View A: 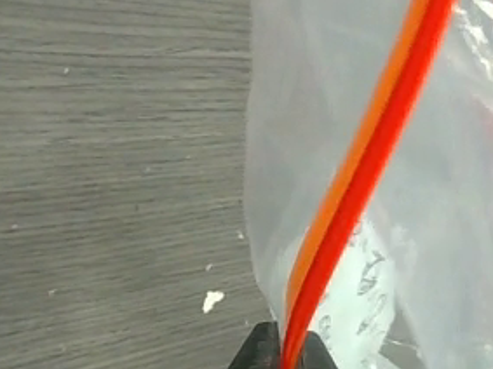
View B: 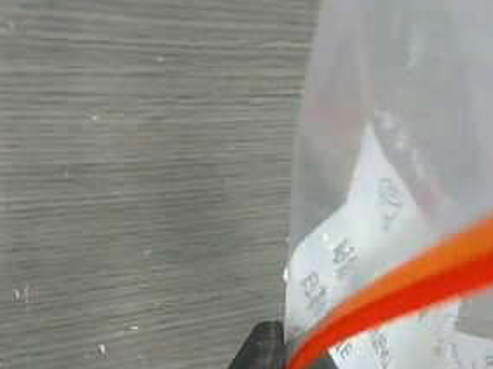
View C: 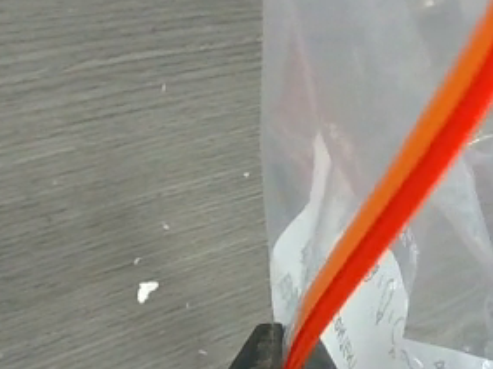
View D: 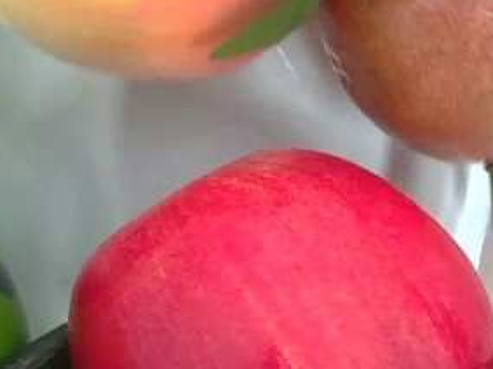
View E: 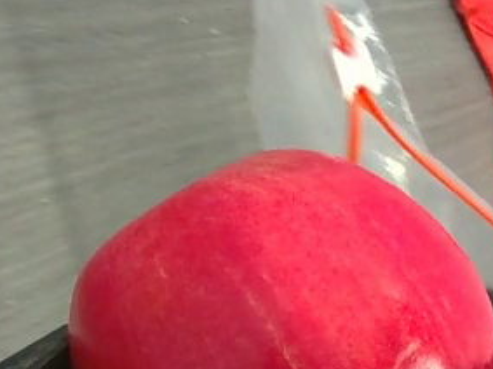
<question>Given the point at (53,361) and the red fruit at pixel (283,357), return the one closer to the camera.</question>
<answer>The red fruit at pixel (283,357)</answer>
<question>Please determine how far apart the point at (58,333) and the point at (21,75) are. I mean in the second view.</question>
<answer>0.084 metres</answer>
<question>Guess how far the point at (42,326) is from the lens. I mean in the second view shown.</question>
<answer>0.225 metres</answer>
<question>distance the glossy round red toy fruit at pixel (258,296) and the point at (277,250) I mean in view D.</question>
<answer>0.008 metres</answer>
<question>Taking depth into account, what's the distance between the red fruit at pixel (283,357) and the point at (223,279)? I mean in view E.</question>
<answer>0.015 metres</answer>
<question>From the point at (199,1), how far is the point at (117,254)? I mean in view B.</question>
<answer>0.098 metres</answer>
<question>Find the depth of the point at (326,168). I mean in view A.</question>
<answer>0.291 metres</answer>
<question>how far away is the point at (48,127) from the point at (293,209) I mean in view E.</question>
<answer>0.218 metres</answer>
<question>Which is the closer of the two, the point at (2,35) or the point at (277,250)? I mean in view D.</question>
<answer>The point at (277,250)</answer>
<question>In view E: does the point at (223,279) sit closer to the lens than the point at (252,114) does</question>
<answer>Yes</answer>
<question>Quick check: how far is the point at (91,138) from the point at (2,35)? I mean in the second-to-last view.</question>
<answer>0.030 metres</answer>
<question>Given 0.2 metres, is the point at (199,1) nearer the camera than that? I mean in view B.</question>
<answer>No</answer>
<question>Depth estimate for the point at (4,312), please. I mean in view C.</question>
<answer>0.247 metres</answer>
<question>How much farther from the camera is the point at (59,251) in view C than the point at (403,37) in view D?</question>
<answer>0.132 metres</answer>
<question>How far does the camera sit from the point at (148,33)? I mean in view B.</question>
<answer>0.251 metres</answer>
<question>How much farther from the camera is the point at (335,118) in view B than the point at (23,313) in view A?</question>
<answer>0.092 metres</answer>
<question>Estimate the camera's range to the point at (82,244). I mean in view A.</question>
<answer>0.223 metres</answer>
